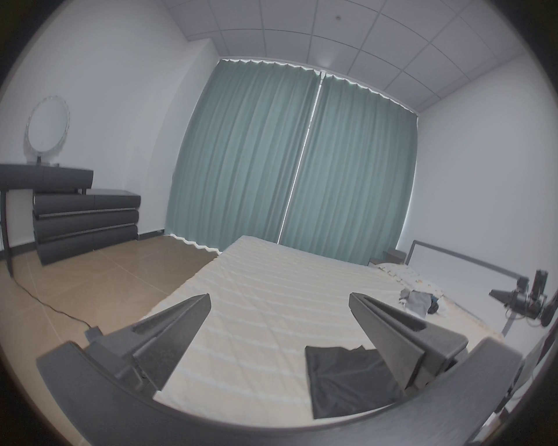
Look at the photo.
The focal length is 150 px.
what is distance of the spot at <224, 290> to the camera
Answer in a sentence. It's 1.9 feet away.
Between the spot at <182, 269> and the spot at <358, 227>, which is nearer the lens? Answer in a sentence. It's the spot at <182, 269>.
What's the range from the camera to the spot at <146, 273>? Tell me briefly. Approximately 3.3 feet.
Give the depth of the spot at <317, 200> relative to the camera. Tell me briefly. About 5.9 feet.
what is distance of the spot at <227, 106> to the camera
Tell me briefly. 5.6 feet or so.
i need the depth for the spot at <267, 118>
Answer in a sentence. It's about 5.6 feet away.
How far apart are the spot at <224, 290> and the spot at <267, 118> in real space, point to point? Tell me briefly. roughly 6.5 feet
